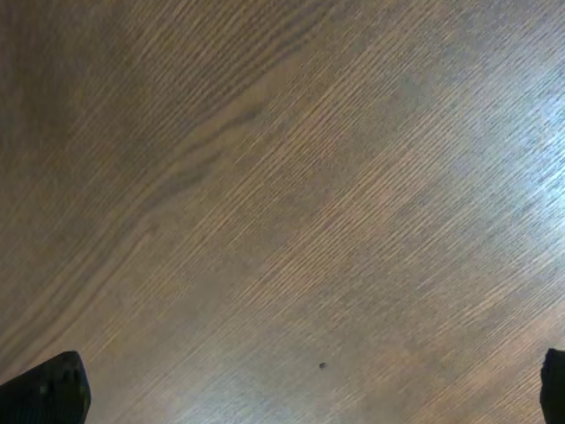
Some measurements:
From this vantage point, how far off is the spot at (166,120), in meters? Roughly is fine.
I'd estimate 0.26 meters.
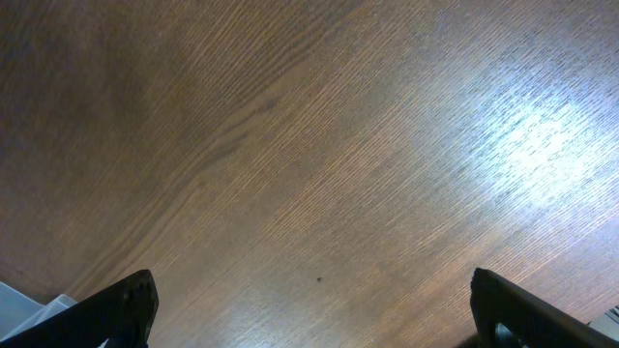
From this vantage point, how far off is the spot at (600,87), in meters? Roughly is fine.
I'd estimate 0.24 meters.
